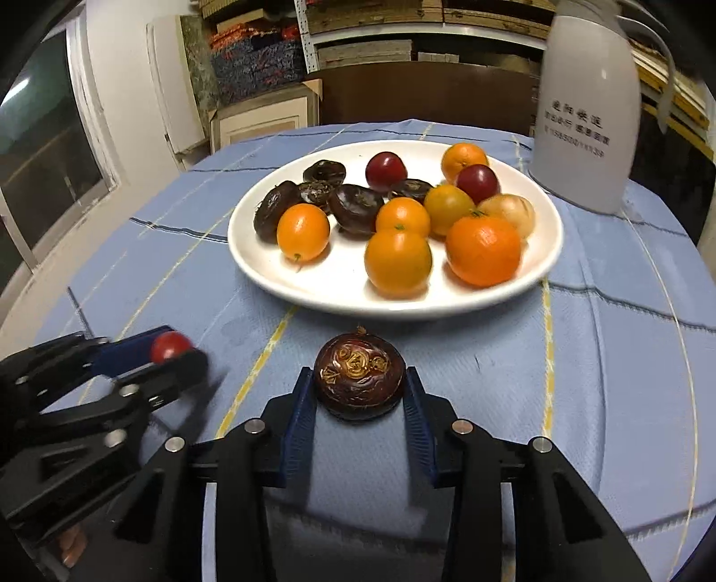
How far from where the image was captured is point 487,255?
5.14 inches

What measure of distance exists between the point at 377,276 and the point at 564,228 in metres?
0.20

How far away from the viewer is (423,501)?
0.09 m

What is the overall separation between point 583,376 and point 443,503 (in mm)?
104

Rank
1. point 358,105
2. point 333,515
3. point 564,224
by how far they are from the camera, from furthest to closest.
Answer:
point 358,105, point 564,224, point 333,515

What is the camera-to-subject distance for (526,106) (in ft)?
2.19

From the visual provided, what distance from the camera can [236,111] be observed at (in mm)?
986

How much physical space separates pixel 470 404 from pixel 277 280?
5.23 inches

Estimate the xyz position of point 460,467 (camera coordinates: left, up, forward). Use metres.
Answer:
(-0.028, -0.046, 0.064)

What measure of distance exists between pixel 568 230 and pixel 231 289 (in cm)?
29.7

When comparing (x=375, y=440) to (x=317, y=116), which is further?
(x=317, y=116)

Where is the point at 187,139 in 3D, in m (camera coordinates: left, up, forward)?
(0.885, 0.847, 1.019)

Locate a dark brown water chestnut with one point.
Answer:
(360,380)

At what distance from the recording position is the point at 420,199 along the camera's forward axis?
0.19 metres

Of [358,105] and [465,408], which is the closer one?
[465,408]

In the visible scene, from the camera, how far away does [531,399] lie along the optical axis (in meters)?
0.11

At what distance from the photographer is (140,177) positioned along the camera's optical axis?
87.0cm

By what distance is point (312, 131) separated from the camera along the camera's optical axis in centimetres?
47.2
